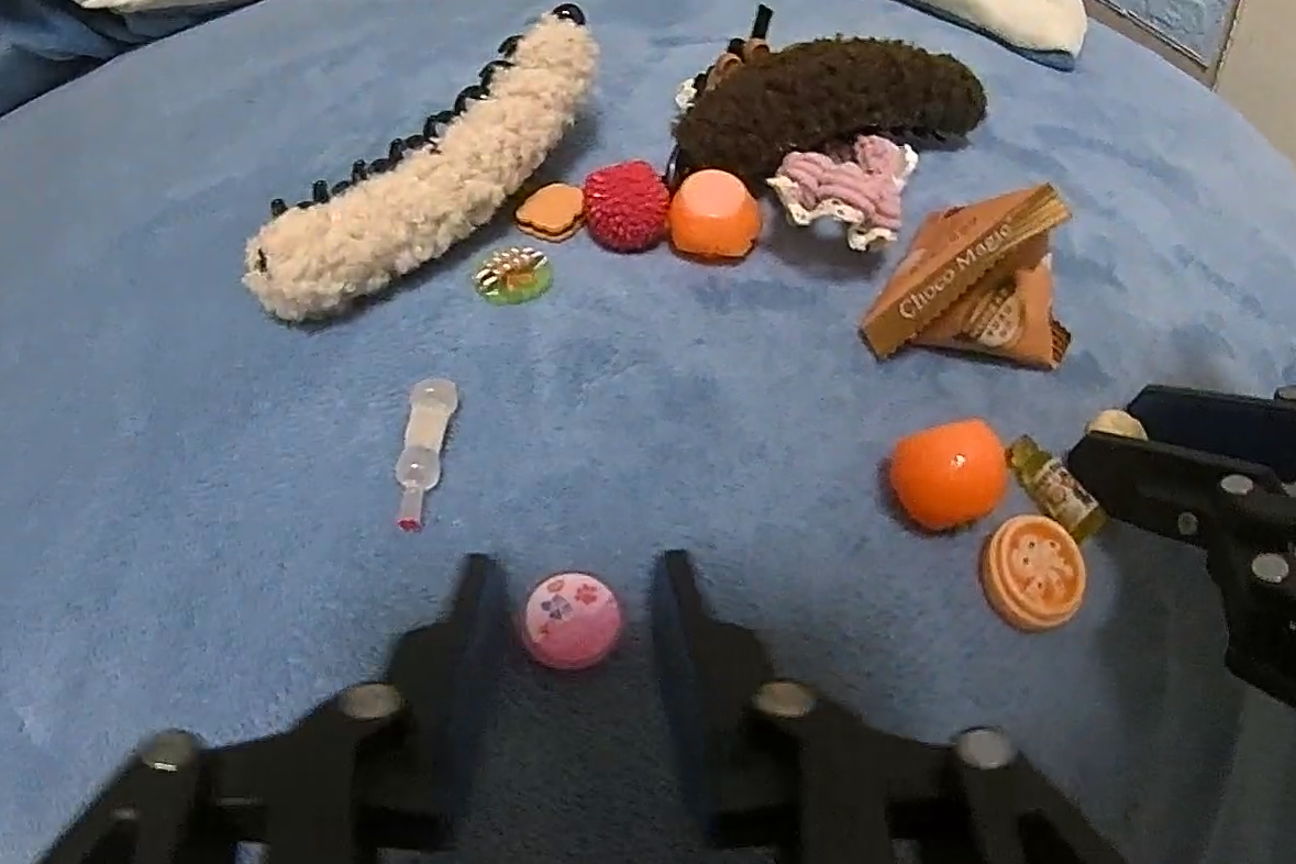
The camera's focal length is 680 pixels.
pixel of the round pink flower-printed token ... x=572, y=620
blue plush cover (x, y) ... x=157, y=539
